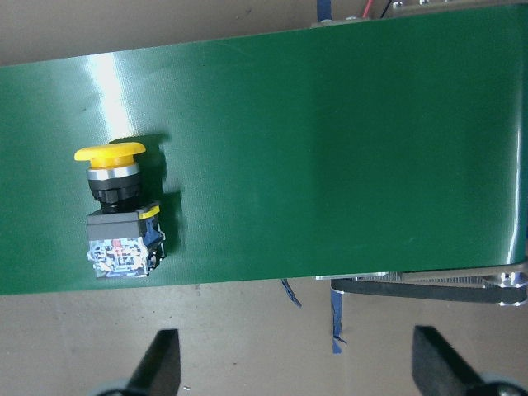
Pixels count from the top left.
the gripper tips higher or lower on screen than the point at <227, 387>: higher
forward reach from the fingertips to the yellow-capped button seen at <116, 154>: 7.1cm
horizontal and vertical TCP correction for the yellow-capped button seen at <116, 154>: 9.8cm left / 7.5cm up
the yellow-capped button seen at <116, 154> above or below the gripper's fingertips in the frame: above
